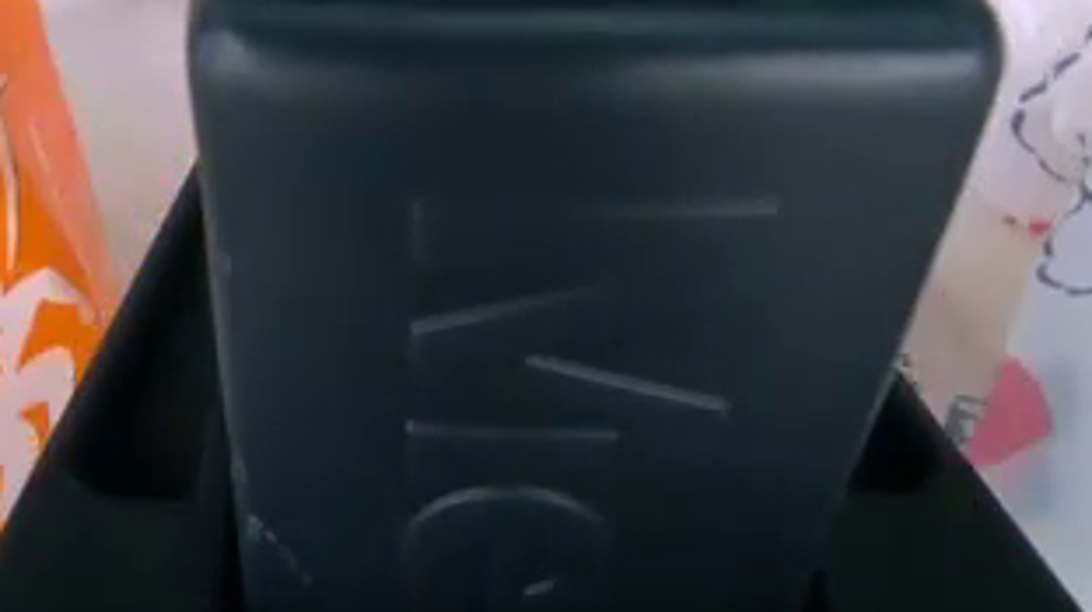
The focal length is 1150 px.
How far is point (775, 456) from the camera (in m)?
0.063
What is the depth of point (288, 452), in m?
0.064
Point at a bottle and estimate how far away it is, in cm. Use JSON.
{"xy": [600, 36], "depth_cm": 4.9}
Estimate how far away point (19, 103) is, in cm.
14.8
